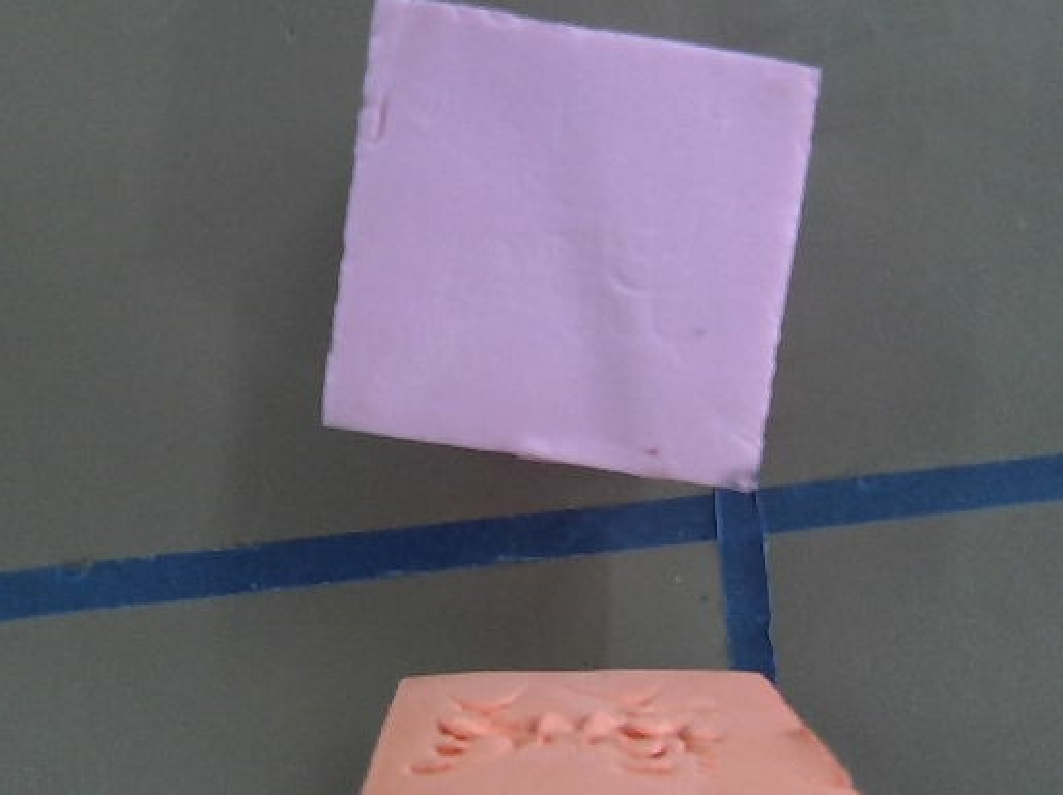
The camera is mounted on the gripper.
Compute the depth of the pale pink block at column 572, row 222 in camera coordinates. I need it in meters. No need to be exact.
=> Its depth is about 0.13 m.
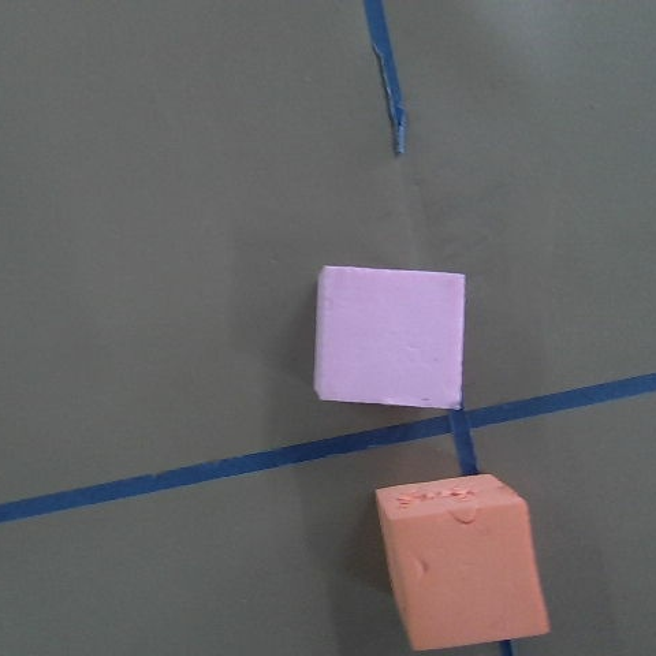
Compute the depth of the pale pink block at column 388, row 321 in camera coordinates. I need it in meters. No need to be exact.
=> Its depth is about 0.28 m.
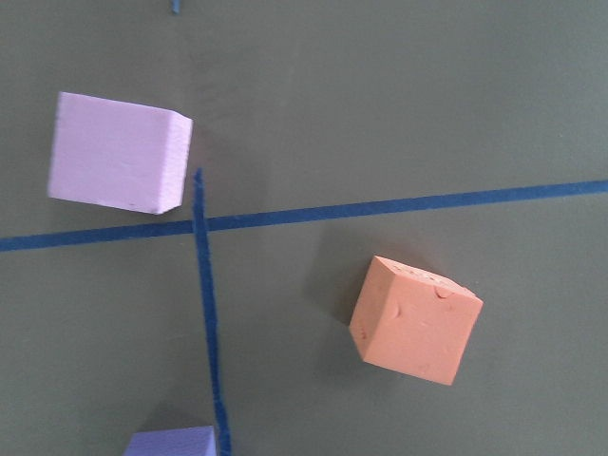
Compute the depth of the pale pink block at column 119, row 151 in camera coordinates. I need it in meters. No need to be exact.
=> Its depth is about 0.25 m.
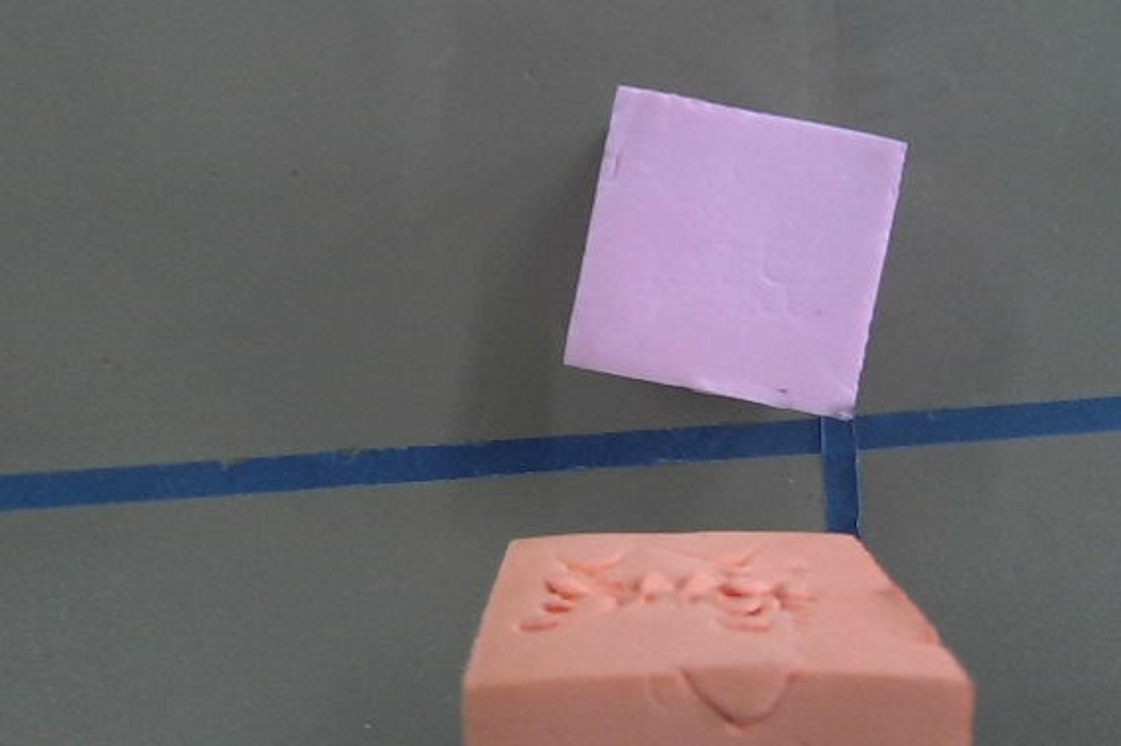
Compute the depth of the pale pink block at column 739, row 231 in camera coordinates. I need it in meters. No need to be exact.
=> Its depth is about 0.19 m.
